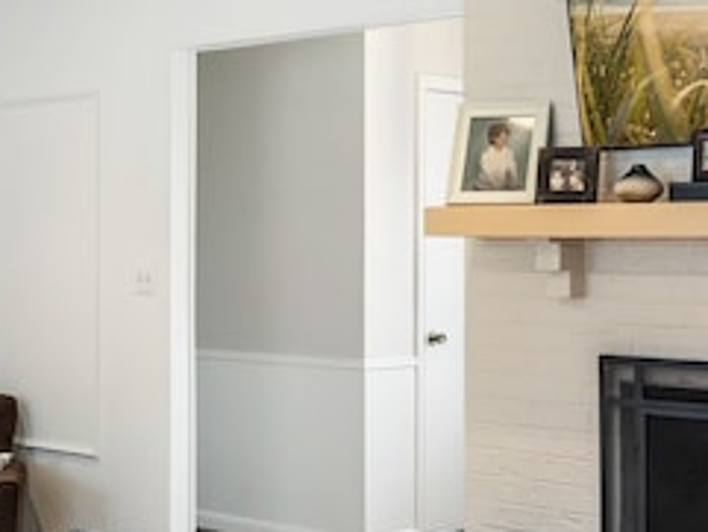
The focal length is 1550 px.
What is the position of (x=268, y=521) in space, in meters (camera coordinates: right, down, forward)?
(-0.38, 1.13, 6.90)

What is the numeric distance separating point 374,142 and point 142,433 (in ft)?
5.44

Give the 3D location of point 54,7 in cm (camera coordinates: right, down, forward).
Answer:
(-122, -106, 625)

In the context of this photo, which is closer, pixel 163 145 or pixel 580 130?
pixel 580 130

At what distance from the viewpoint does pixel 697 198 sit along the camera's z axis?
12.9 feet

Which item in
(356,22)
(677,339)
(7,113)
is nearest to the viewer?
(677,339)

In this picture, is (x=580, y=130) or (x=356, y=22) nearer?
(x=580, y=130)

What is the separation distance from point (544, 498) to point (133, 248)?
2.15m

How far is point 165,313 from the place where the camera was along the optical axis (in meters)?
5.83

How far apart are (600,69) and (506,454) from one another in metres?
1.15

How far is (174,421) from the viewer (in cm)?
583

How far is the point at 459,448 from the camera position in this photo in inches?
280

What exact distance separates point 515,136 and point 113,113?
2131 mm

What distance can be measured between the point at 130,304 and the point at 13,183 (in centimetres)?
89

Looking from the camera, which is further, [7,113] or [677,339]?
[7,113]

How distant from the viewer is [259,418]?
273 inches

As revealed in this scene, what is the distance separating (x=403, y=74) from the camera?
22.4 ft

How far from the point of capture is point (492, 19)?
458 centimetres

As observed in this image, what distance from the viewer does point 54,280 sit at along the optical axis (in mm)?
6259

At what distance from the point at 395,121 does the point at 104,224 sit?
4.71 feet

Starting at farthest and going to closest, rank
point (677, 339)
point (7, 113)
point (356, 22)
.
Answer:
1. point (7, 113)
2. point (356, 22)
3. point (677, 339)

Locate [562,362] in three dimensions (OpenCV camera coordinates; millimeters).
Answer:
(586, 273, 4450)

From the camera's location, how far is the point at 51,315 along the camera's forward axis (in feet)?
20.6
